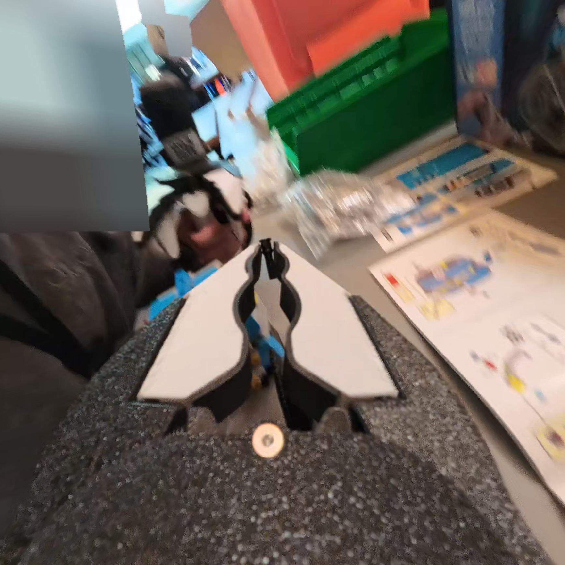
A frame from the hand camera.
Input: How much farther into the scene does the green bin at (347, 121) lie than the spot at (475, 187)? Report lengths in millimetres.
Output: 53 millimeters
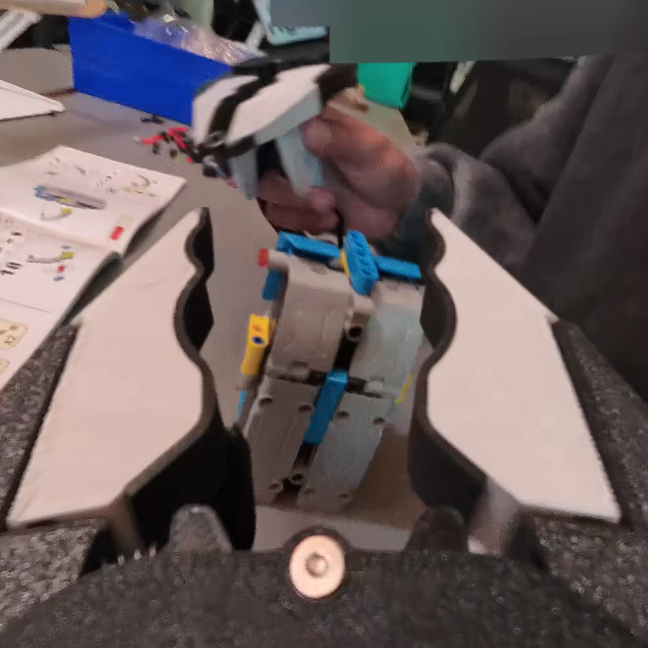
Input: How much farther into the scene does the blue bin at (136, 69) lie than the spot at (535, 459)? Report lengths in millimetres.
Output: 557 millimeters
